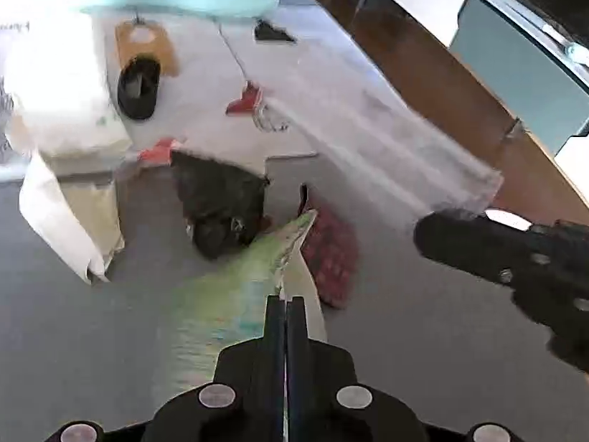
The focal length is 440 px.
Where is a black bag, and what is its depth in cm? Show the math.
Pixel: (222, 198)
Edge pixels: (209, 259), (221, 160)
Size in the image = √((221 - 209)² + (259 - 160)²) = 100 px
Physical size ≈ 6.1 cm
Distance = focal length × physical size / size in the image = 440 × 6.1 / 100 = 26.8 cm
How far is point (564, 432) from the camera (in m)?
0.25
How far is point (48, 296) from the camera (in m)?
0.22
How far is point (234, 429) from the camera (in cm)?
7.2
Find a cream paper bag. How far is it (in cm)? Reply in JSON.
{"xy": [72, 219], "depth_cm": 22.6}
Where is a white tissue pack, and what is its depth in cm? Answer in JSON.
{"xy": [64, 90], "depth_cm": 32.4}
